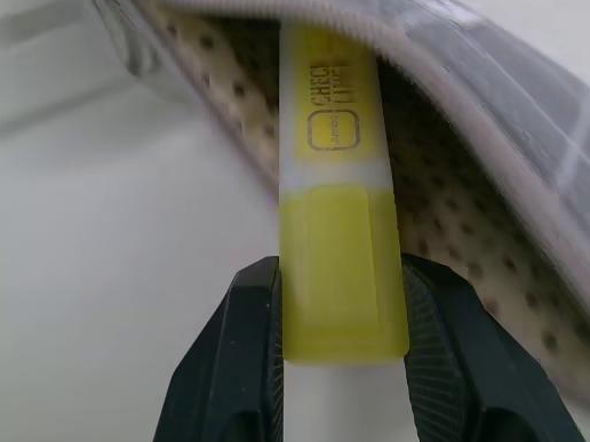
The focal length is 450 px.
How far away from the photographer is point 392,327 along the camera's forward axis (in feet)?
0.267

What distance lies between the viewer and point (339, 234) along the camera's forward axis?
8.8 centimetres

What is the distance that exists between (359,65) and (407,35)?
0.049ft

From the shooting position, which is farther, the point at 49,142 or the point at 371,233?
the point at 49,142

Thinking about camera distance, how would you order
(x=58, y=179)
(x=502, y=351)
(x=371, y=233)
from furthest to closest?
(x=58, y=179) > (x=371, y=233) > (x=502, y=351)

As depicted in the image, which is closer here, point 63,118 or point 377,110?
point 377,110

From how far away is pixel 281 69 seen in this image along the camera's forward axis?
0.100m

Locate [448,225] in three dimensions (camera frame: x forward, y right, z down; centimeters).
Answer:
(11.0, 3.8, 0.1)

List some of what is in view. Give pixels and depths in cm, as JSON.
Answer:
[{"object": "yellow highlighter", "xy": [339, 264], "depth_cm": 8.6}]

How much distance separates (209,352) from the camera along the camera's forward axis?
0.065 m

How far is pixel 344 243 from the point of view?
0.087 m

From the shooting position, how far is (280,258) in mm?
89

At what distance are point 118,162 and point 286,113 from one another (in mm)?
72

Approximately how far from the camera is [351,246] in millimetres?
87

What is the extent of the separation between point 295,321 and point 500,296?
4.7 centimetres

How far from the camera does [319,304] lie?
0.273 feet

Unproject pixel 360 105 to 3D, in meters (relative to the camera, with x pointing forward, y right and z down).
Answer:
(0.096, 0.014, -0.025)
